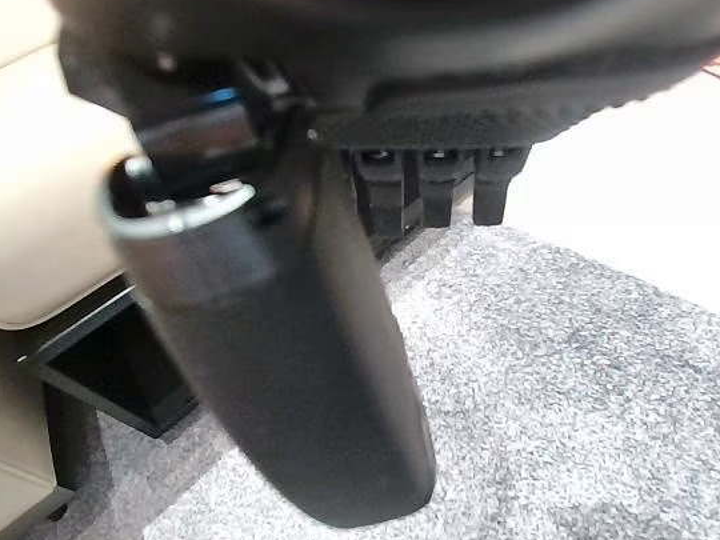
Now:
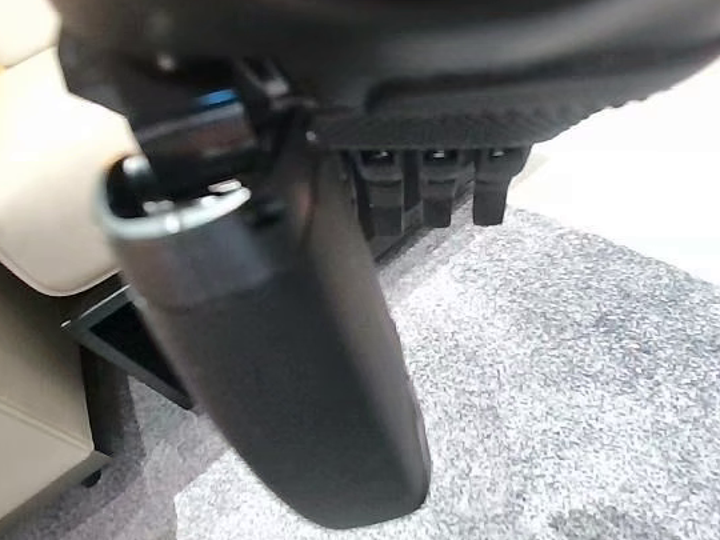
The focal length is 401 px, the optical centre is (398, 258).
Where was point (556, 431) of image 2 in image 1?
[530, 450]
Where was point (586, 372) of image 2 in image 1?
[558, 389]
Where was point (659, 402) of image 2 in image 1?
[629, 418]
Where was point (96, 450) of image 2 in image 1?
[59, 485]
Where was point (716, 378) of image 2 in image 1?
[684, 393]
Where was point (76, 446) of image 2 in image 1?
[36, 483]
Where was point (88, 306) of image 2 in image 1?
[45, 339]
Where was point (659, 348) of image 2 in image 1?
[629, 364]
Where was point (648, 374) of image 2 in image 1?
[619, 390]
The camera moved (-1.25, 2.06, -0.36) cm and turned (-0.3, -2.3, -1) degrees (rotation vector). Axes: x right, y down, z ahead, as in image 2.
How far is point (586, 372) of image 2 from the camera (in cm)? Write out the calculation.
In image 1: (558, 389)
Lens distortion: small
Corrected for the turn = (558, 389) rotated by (0.3, 2.3, 1) degrees = (574, 392)
Disparity in y = 392 - 372 = 20 px
Pixels from centre = 392 - 258 = 134 px
Depth = (focal length * move down - pixels from centre * move ahead) / disparity = (401 * 2.06 - 134 * (-0.36)) / 20 = (826.06 - (-48.24)) / 20 = 874.3 / 20 = 43.7 cm
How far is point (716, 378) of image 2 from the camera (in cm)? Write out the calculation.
In image 1: (684, 393)
Lens distortion: small
Corrected for the turn = (684, 393) rotated by (0.3, 2.3, 1) degrees = (706, 400)
Disparity in y = 400 - 378 = 22 px
Pixels from centre = 400 - 258 = 142 px
Depth = (focal length * move down - pixels from centre * move ahead) / disparity = (401 * 2.06 - 142 * (-0.36)) / 22 = (826.06 - (-51.12)) / 22 = 877.18 / 22 = 39.9 cm
